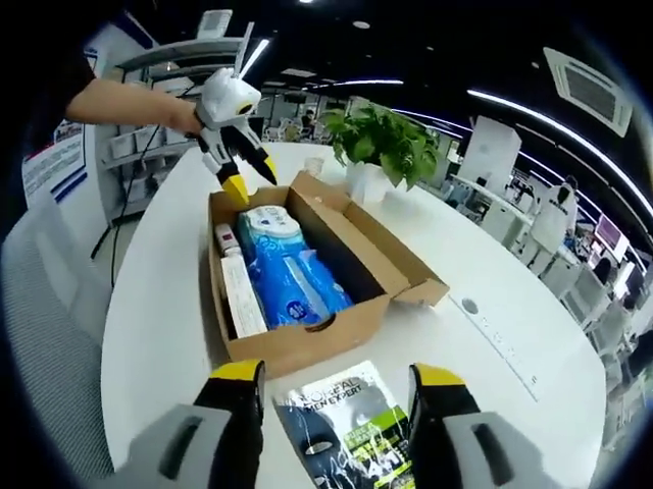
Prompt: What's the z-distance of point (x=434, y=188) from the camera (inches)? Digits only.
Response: 130.3

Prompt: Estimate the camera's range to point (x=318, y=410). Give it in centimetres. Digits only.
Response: 17.5

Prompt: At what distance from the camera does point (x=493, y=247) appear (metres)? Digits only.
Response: 0.662

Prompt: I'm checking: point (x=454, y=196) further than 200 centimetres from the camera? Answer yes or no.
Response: Yes

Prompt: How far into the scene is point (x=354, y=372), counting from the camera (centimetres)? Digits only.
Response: 22.0

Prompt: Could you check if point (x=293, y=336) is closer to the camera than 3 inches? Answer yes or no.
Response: No

